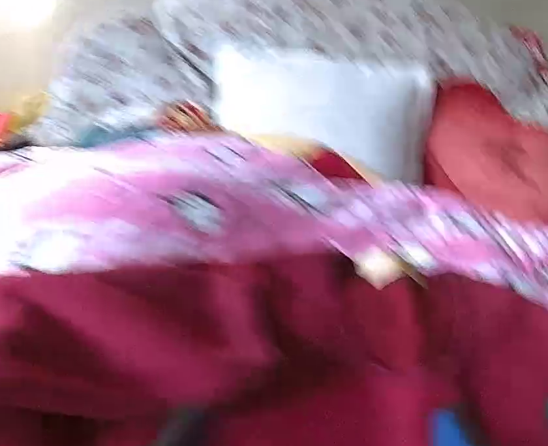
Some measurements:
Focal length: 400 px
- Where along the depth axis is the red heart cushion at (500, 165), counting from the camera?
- I'd estimate 69.9 cm.
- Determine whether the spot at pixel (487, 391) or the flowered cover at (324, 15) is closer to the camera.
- That would be the spot at pixel (487, 391).
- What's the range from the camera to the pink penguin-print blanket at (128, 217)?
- It's about 29.5 cm away.
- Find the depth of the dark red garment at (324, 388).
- I'd estimate 20.3 cm.
